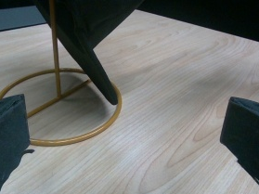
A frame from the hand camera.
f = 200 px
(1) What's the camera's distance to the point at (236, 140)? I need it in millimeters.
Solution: Approx. 88mm.
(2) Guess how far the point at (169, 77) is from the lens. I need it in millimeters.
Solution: Approx. 335mm.
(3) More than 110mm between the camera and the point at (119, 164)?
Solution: Yes.
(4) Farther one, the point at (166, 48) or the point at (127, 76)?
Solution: The point at (166, 48).
